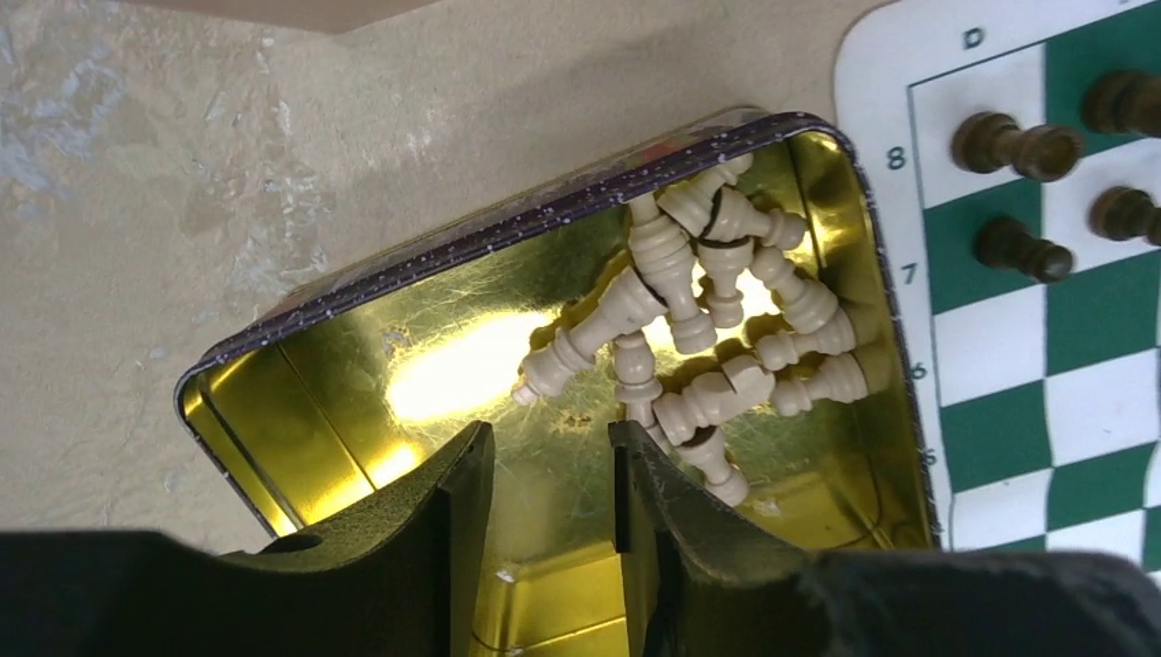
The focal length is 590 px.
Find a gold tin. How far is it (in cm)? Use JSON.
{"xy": [325, 400], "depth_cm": 19.6}
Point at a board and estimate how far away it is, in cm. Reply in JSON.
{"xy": [1034, 355], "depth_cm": 19.8}
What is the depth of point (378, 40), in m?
0.158
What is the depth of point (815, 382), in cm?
18.5
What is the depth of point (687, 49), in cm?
16.0
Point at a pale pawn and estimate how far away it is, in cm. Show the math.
Location: (630, 307)
Edges: (513, 396), (647, 287)
Span in the image = √((647 - 513)² + (396 - 287)²) = 173 px
Physical span ≈ 5.3 cm
Depth = focal length × physical span / span in the image = 590 × 5.3 / 173 = 18.1 cm
